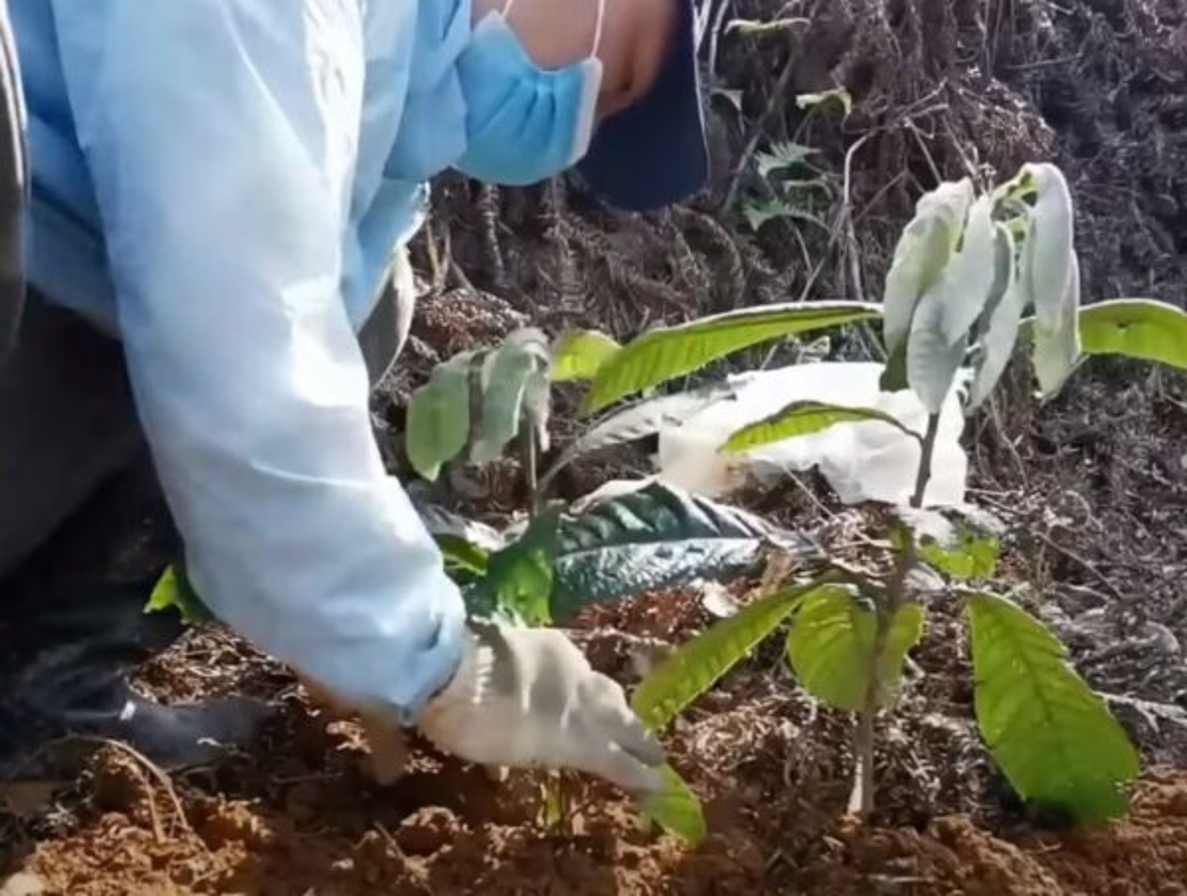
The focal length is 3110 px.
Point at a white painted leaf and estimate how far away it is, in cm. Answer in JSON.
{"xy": [1000, 323], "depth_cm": 192.5}
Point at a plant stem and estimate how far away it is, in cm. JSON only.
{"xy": [875, 687], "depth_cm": 210.9}
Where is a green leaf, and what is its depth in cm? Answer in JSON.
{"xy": [713, 343], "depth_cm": 210.5}
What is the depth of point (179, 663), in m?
2.478
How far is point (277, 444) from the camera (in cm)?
182.5
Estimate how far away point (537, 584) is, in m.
2.026
